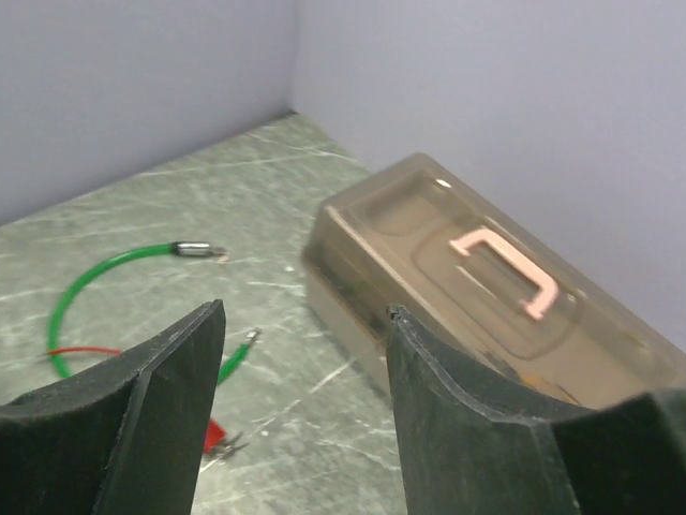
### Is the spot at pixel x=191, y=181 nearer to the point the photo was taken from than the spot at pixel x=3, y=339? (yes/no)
No.

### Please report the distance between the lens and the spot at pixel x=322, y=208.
Around 55.5 centimeters.

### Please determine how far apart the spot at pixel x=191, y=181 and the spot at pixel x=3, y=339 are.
About 38.3 centimeters apart.

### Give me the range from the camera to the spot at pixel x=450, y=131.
Roughly 73.4 centimeters.

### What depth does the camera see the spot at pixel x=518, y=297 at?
About 50.4 centimeters.

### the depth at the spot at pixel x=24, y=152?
About 69.1 centimeters.

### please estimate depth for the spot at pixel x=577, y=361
Roughly 47.0 centimeters.

